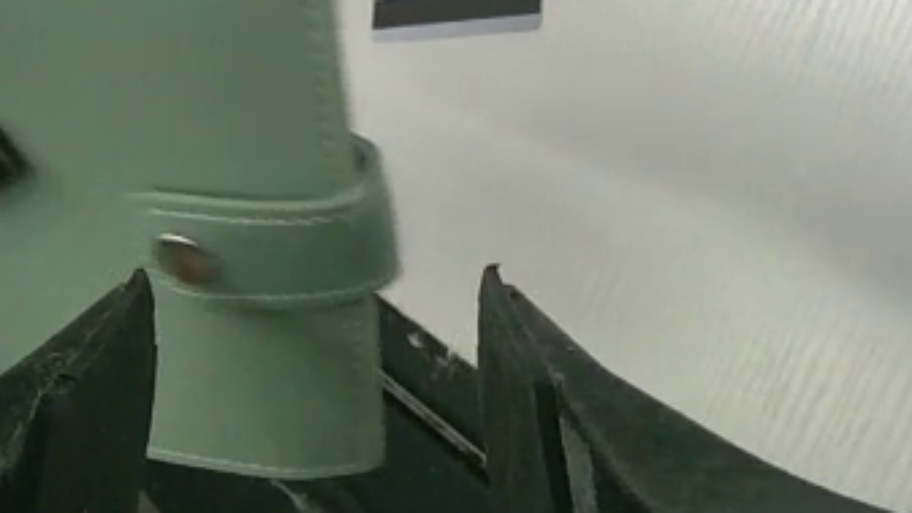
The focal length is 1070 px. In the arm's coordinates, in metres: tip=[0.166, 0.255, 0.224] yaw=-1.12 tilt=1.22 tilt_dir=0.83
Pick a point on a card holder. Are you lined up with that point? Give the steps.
Card holder: pixel (137, 17)
Going straight down, the gripper lands at: (871, 329)
Gap right in the picture ≈ -0.004 m
Gap up in the picture ≈ 0.038 m
Picture right, in the arm's axes = (cos(yaw), sin(yaw)) = (cos(-1.12), sin(-1.12)) = (0.436, -0.900)
Picture up, in the arm's axes = (-sin(yaw), cos(yaw)) = (0.900, 0.436)
Move = gap right × picture right + gap up × picture up = -0.004 × (0.436, -0.900) + 0.038 × (0.900, 0.436) = (0.032, 0.020) m
Target = tip + move = (0.166, 0.255) + (0.032, 0.020) = (0.198, 0.275) m
Distance to move = √(0.032² + 0.020²) = 0.038 m
Lined up (within 0.02 m)? 0.038 ≥ 0.02, so no
